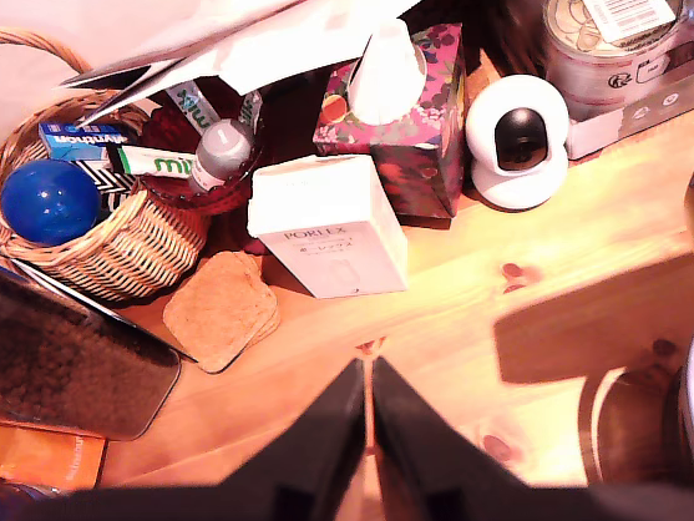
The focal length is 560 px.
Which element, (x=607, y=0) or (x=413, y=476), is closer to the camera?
(x=413, y=476)

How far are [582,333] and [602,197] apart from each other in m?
0.125

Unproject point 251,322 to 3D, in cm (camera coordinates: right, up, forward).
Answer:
(-8.9, -5.7, 52.4)

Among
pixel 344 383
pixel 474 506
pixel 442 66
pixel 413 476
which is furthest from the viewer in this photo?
pixel 442 66

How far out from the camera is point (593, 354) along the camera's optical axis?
44.3 cm

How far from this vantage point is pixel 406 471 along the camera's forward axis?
0.280 feet

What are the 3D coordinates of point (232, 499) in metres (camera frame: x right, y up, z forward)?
(-0.012, -0.024, 0.058)

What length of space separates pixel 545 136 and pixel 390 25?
153mm

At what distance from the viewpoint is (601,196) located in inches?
19.44

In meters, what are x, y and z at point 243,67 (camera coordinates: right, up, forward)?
(-0.071, 0.132, 0.382)

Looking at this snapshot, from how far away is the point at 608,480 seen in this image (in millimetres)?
405

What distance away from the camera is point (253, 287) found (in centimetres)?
53.5

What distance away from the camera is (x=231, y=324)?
20.72 inches

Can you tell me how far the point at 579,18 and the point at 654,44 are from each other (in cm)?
5.8

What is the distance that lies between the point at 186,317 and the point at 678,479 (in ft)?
1.365

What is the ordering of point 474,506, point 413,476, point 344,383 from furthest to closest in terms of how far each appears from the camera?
1. point 344,383
2. point 413,476
3. point 474,506

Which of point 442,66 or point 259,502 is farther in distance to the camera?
point 442,66

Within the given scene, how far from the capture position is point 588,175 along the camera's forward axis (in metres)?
0.506

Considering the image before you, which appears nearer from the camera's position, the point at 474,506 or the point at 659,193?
the point at 474,506

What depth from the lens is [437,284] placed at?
503 mm

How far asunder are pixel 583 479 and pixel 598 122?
0.289m

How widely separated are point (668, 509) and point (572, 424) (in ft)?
1.348

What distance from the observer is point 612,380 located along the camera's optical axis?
432mm
